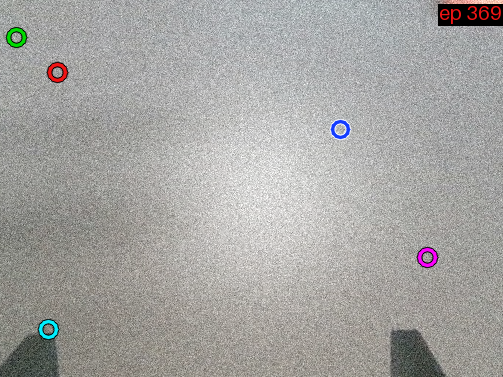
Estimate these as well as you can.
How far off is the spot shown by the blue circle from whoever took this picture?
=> 59.4 cm
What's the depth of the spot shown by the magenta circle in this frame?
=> 63.6 cm
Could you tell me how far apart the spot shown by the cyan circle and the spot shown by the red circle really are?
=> 28.0 cm
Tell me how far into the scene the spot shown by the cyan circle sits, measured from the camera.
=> 63.6 cm
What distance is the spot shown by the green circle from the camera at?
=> 55.6 cm
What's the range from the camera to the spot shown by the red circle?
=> 56.7 cm
